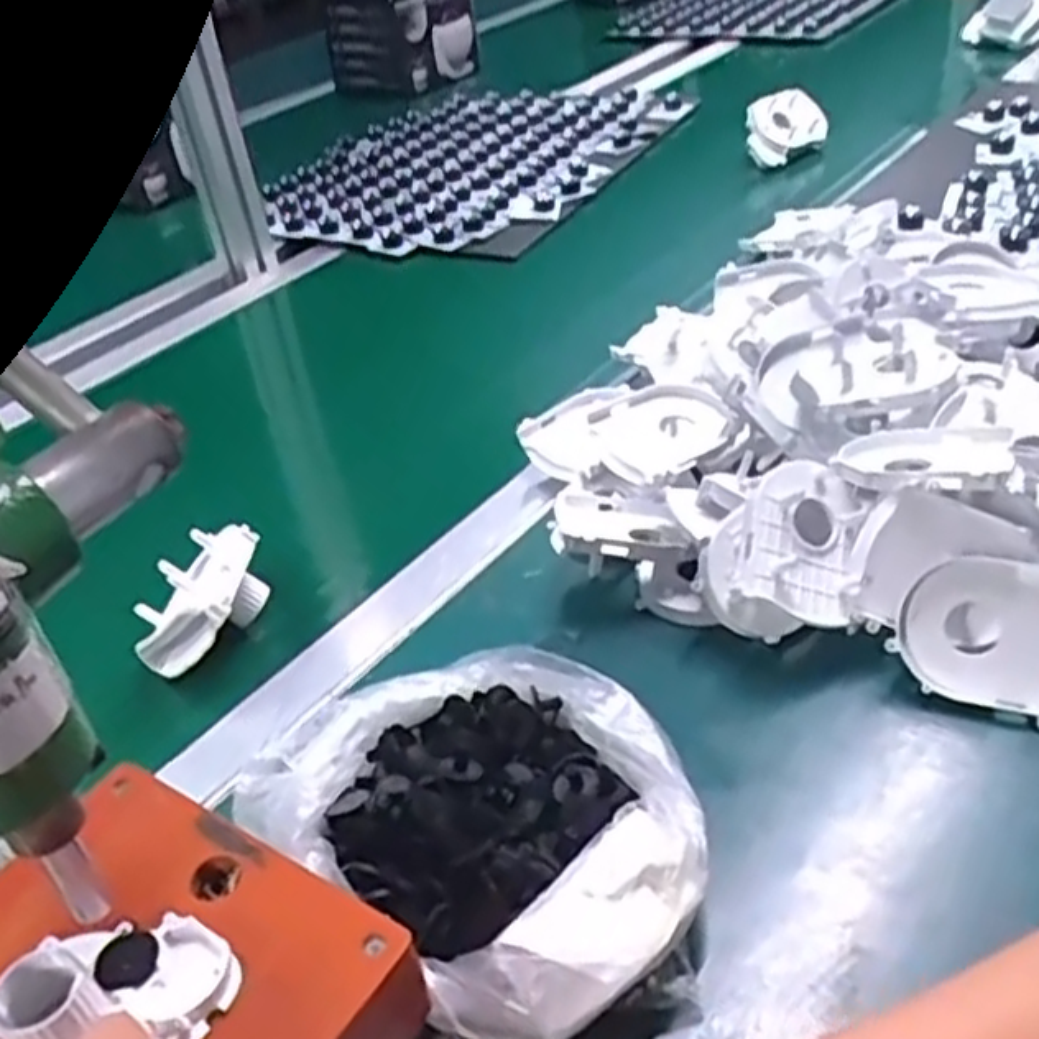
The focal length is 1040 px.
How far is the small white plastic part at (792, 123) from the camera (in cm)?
104.9
